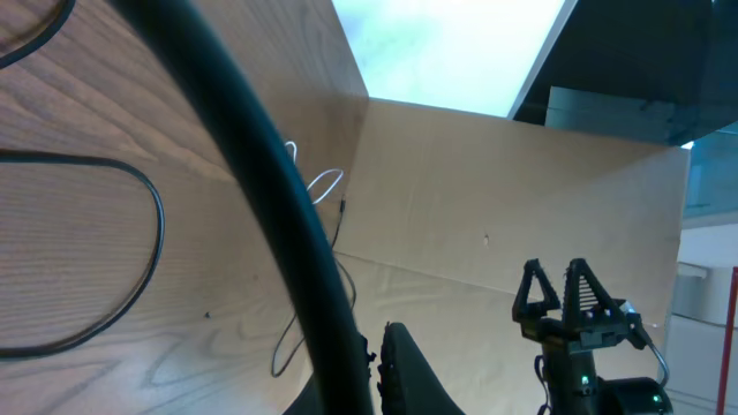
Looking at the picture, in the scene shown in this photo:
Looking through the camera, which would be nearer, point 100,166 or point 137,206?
point 100,166

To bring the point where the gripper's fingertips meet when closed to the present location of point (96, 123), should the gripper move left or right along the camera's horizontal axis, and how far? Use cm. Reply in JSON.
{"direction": "left", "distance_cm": 19.5}

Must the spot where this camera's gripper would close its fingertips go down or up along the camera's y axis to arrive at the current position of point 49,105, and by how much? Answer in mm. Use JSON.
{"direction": "up", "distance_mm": 98}

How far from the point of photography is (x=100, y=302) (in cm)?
29.9

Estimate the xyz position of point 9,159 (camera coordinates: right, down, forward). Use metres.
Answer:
(-0.211, -0.028, 0.216)

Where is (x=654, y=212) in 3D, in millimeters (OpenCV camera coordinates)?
(638, 11, 839)

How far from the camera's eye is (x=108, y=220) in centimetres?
29.0

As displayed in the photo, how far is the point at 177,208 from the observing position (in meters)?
0.364

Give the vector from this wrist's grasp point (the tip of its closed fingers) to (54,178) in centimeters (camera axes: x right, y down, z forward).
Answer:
(-20.8, -5.3, 14.8)

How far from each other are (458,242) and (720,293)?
2.782 metres

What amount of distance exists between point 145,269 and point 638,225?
95.2cm

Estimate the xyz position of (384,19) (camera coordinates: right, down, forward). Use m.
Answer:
(0.021, -0.328, 0.647)

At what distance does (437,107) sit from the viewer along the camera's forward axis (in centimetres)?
96.2

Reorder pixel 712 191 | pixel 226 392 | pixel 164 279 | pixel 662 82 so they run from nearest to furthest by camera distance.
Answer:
pixel 164 279 → pixel 226 392 → pixel 662 82 → pixel 712 191

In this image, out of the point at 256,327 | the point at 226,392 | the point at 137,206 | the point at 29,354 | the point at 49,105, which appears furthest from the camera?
the point at 256,327

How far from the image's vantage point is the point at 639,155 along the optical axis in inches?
33.99

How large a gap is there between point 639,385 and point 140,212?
57.4 cm

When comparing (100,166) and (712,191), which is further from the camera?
(712,191)

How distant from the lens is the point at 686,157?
0.846 meters

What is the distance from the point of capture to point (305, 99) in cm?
60.0

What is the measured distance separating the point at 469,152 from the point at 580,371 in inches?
23.57

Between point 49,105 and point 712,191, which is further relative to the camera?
point 712,191

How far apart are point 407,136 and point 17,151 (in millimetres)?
815

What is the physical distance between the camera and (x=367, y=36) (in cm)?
71.4

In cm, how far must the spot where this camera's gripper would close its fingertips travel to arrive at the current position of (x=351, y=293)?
85.1

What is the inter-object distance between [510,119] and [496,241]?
0.306 metres

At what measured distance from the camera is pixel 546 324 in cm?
45.8
